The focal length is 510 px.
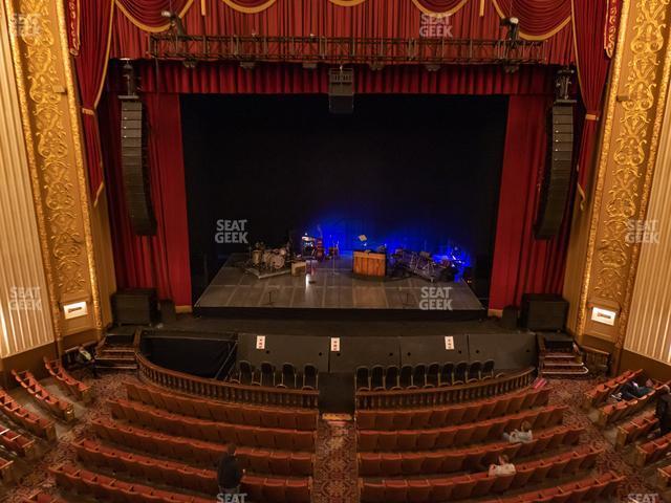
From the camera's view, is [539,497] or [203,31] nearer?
[539,497]

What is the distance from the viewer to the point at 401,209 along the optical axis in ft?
46.4

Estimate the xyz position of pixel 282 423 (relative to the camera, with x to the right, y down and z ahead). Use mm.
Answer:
(-776, 2527, 7465)

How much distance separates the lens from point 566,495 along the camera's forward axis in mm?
5805

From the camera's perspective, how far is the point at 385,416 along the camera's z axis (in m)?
7.41

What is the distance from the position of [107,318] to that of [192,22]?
597 centimetres

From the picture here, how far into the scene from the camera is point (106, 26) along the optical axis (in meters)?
9.00

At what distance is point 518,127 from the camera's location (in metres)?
10.1

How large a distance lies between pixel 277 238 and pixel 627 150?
346 inches

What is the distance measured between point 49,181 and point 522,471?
8862 mm

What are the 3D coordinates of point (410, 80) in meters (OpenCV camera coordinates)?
(1.43, -3.27, 9.72)

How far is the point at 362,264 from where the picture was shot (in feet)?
41.5

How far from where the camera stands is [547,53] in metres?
8.95

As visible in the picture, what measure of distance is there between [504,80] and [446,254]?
16.8 feet

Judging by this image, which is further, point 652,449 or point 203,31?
point 203,31

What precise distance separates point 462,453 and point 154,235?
22.9 ft

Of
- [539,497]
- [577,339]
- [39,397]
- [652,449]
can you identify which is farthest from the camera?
[577,339]

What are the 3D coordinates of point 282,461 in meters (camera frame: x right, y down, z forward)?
(-0.67, 2.67, 6.47)

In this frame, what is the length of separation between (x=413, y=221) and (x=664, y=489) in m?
8.74

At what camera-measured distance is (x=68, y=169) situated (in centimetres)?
927

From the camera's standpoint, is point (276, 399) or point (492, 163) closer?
point (276, 399)

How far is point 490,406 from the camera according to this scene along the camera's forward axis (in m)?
7.73

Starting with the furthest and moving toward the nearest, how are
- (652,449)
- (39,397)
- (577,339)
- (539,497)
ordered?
(577,339)
(39,397)
(652,449)
(539,497)
